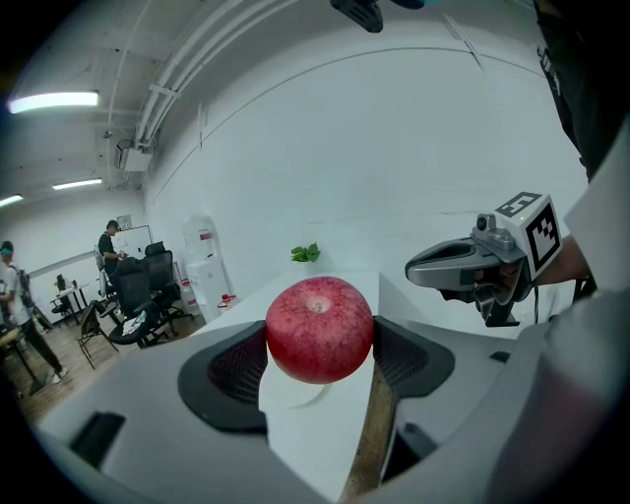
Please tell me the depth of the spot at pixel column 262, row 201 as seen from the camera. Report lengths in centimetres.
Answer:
102.7 centimetres.
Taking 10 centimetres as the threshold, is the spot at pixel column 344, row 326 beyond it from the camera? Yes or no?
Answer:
No.
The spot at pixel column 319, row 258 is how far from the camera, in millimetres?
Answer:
947 millimetres.
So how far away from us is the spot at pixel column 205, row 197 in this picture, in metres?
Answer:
1.297 metres.
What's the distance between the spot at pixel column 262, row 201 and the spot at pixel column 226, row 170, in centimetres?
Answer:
52.2 centimetres.
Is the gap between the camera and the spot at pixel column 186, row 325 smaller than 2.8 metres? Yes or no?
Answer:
Yes.
